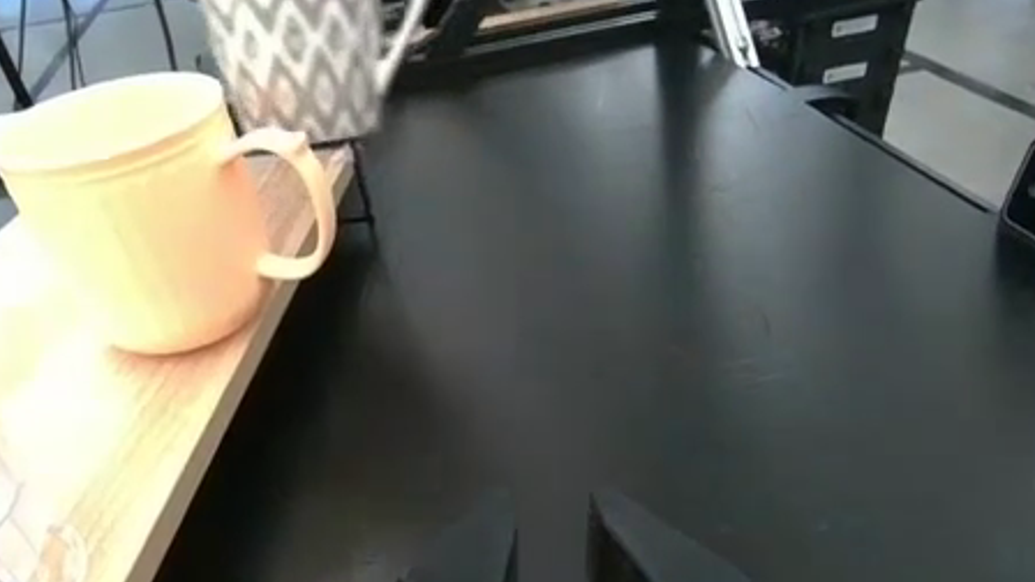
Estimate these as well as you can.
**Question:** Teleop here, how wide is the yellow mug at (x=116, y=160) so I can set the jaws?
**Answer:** About 9.6 cm.

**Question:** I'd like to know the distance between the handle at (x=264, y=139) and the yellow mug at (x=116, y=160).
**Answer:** About 5.0 cm.

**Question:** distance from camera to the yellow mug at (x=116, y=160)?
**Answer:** About 24.6 cm.

